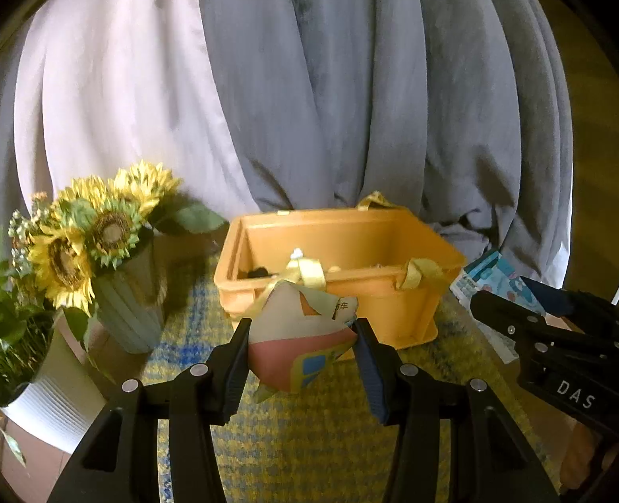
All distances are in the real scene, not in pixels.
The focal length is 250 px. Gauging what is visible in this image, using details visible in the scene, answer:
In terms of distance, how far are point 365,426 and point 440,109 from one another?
50.9 centimetres

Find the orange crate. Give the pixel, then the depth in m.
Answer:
(385, 293), 0.253 m

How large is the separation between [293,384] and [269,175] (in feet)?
1.213

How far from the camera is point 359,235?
0.412 meters

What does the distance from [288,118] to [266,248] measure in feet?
0.679

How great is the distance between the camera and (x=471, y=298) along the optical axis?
127 millimetres

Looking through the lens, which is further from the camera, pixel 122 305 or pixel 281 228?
pixel 281 228

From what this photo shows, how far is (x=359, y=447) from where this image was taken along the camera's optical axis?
0.194 metres

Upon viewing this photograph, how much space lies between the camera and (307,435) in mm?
209

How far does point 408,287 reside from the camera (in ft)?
0.796

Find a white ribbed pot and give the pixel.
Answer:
(48, 401)

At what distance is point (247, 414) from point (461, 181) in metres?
0.523

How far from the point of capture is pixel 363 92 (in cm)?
32.7

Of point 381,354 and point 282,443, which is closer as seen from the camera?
point 381,354

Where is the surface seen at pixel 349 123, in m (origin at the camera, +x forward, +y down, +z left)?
(0.344, -0.202, -0.063)

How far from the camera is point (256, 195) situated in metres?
0.465

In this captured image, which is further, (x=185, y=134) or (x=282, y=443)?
(x=185, y=134)

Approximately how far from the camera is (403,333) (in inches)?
12.46

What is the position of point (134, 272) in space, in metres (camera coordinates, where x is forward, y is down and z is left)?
(0.243, 0.023, 0.215)
